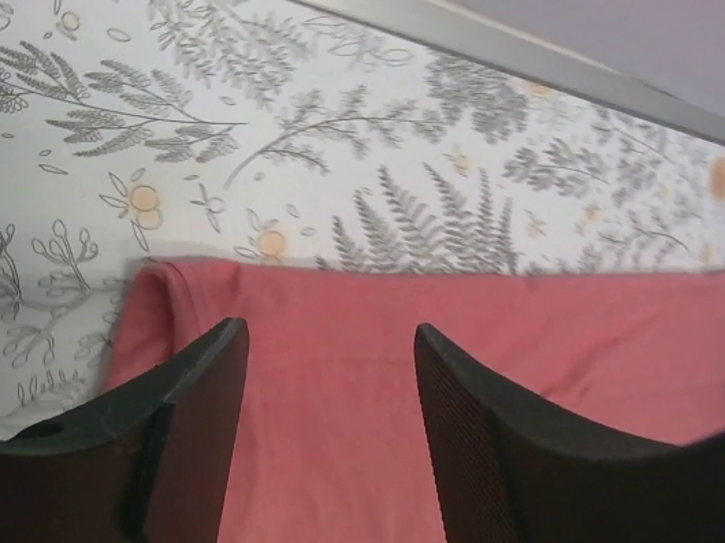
Is the separation between the pink cloth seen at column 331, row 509 and the tool tip below 30 cm? Answer in JSON.
Answer:
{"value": true}
